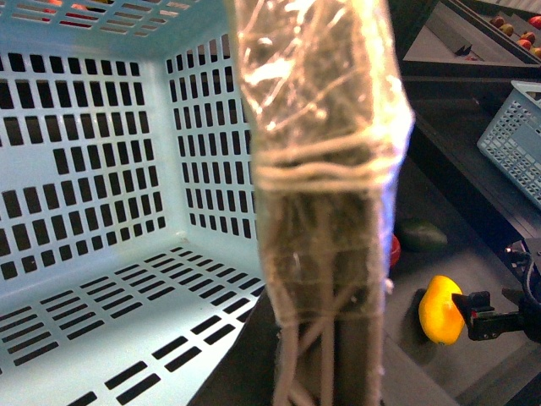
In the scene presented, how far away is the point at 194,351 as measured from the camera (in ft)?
0.725

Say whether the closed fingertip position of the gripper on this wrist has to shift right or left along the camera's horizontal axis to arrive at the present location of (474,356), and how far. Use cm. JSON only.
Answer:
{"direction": "right", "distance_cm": 32.9}

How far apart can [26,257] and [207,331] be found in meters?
0.168

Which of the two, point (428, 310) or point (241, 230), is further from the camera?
point (428, 310)

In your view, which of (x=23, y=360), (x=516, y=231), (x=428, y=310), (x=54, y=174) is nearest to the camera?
(x=23, y=360)

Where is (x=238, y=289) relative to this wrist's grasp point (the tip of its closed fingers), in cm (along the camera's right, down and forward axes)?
(-3.5, 4.7, 18.0)

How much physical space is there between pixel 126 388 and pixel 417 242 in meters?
0.608

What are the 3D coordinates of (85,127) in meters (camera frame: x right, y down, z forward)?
(-0.158, -0.069, 0.287)

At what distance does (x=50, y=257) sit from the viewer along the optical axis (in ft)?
0.936

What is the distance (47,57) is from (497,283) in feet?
2.727

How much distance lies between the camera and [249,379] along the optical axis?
63mm

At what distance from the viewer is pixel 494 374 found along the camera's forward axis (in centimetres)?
54.4

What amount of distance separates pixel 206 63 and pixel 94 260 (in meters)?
0.203

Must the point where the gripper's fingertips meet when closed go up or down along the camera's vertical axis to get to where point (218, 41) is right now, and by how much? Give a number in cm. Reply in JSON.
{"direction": "up", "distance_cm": 15.5}

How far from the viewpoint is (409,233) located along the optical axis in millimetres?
676

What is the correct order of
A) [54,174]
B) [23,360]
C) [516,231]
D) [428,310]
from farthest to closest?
[516,231] → [428,310] → [54,174] → [23,360]

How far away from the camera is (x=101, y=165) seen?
0.302 meters

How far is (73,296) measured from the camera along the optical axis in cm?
28.1

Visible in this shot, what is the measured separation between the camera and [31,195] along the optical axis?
269 mm

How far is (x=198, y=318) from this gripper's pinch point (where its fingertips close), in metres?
0.174

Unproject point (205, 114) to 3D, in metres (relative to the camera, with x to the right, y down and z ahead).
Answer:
(-0.056, -0.081, 0.294)

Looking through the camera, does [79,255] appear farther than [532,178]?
No

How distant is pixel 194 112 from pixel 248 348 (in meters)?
0.266

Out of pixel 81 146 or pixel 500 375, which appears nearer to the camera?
pixel 81 146

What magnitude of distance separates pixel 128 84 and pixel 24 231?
0.154 metres

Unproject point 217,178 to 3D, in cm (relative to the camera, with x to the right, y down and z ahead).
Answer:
(-4.8, -2.7, 30.9)

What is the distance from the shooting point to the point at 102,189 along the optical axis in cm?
30.6
